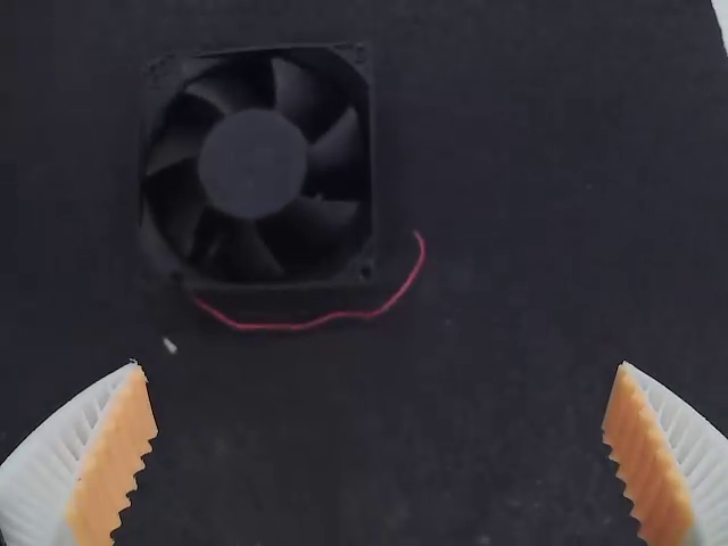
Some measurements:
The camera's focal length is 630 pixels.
[request] The surface at (360,336) — depth?
a) 14.8 cm b) 25.9 cm
[reply] b)
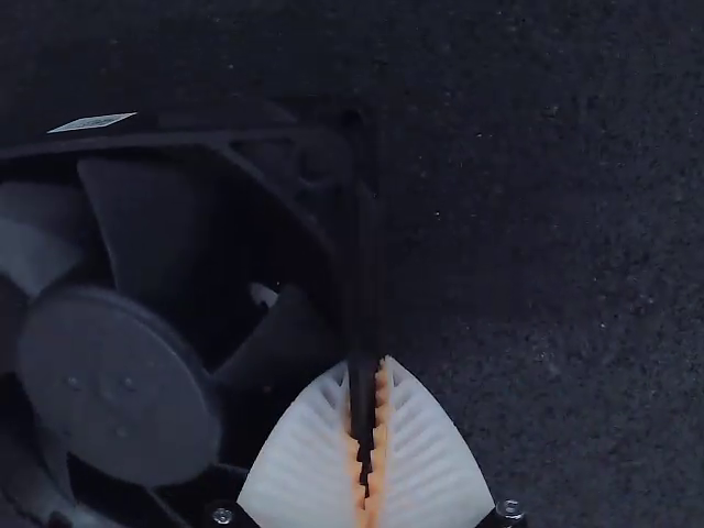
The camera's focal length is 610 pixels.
[request] The surface at (242,26) — depth?
a) 9.8 cm b) 3.3 cm c) 4.8 cm d) 6.8 cm
[reply] a)
